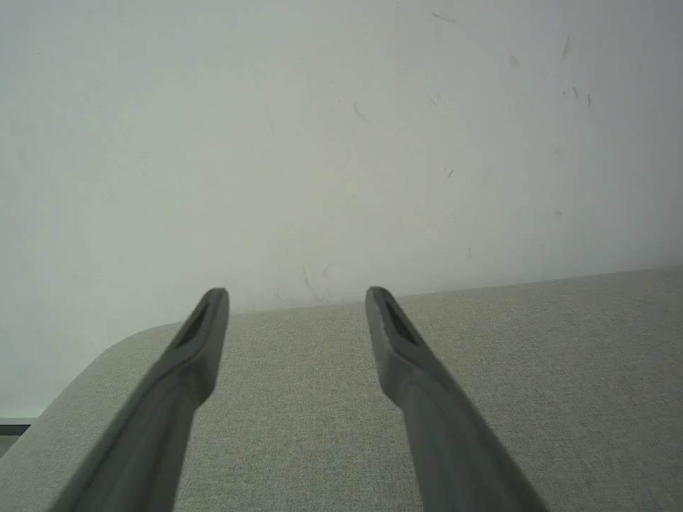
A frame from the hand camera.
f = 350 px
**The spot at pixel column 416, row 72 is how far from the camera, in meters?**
Close to 0.435 m.

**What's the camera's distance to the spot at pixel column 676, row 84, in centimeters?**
Close to 43.5 cm.

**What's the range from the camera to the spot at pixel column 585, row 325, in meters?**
Its depth is about 0.322 m.

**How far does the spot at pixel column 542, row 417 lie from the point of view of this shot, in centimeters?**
Maybe 24.5 cm.

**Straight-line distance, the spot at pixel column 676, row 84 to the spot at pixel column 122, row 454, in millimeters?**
Best guess: 636 mm.

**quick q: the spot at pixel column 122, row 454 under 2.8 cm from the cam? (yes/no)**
no

